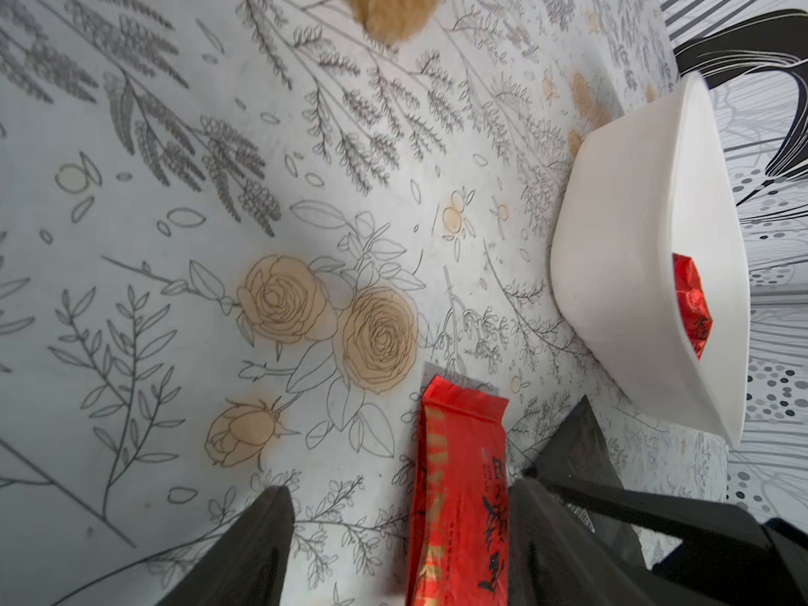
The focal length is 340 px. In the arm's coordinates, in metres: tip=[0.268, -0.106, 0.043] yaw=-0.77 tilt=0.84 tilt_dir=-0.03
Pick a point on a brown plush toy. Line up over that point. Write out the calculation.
Brown plush toy: at (392, 19)
Going straight down, the gripper lands at: (335, 461)
Offset right in the image: about 0.011 m
Offset up in the image: about 0.147 m
Image right, in the arm's axes = (cos(yaw), sin(yaw)) = (cos(-0.77), sin(-0.77)) = (0.718, -0.696)
Image up, in the arm's axes = (-sin(yaw), cos(yaw)) = (0.696, 0.718)
Move = offset right * image right + offset up * image up = 0.011 * (0.718, -0.696) + 0.147 * (0.696, 0.718) = (0.110, 0.098) m
New position = tip + move = (0.268, -0.106) + (0.110, 0.098) = (0.378, -0.008) m
Length of the move = sqrt(0.110^2 + 0.098^2) = 0.147 m
Lined up already (within 0.02 m)? 0.147 >= 0.02, so no
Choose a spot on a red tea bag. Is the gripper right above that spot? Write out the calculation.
Red tea bag: at (459, 508)
Going straight down, the gripper lands at: (335, 461)
Offset right in the image: about 0.044 m
Offset up in the image: about -0.021 m
Image right, in the arm's axes = (cos(yaw), sin(yaw)) = (cos(-0.77), sin(-0.77)) = (0.718, -0.696)
Image up, in the arm's axes = (-sin(yaw), cos(yaw)) = (0.696, 0.718)
Move = offset right * image right + offset up * image up = 0.044 * (0.718, -0.696) + (-0.021) * (0.696, 0.718) = (0.017, -0.046) m
New position = tip + move = (0.268, -0.106) + (0.017, -0.046) = (0.285, -0.152) m
Length of the move = sqrt(0.017^2 + (-0.046)^2) = 0.049 m
Lined up (within 0.02 m)? 0.049 >= 0.02, so no
